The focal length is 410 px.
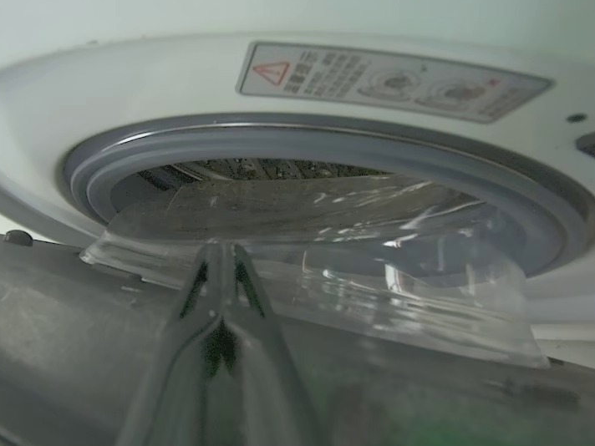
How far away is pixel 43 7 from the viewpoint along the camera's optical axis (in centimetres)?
9.0

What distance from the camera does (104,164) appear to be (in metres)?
0.196

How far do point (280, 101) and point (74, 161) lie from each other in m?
0.124

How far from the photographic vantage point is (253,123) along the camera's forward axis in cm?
15.9

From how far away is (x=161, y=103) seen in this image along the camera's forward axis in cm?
15.1

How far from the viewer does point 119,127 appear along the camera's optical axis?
0.171 m

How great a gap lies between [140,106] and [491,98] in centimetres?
11.9

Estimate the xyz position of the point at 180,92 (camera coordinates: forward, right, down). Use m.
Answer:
(0.144, -0.042, -0.047)

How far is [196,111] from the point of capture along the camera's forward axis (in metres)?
0.155

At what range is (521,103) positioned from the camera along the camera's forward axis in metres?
0.132

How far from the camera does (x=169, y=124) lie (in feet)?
0.544

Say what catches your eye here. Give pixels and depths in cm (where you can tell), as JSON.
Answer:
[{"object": "washing machine door", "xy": [18, 329]}, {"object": "grey rubber ring", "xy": [320, 139]}, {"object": "white washing machine", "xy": [153, 94], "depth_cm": 14.6}]

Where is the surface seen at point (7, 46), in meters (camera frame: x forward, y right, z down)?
(0.103, -0.081, -0.050)
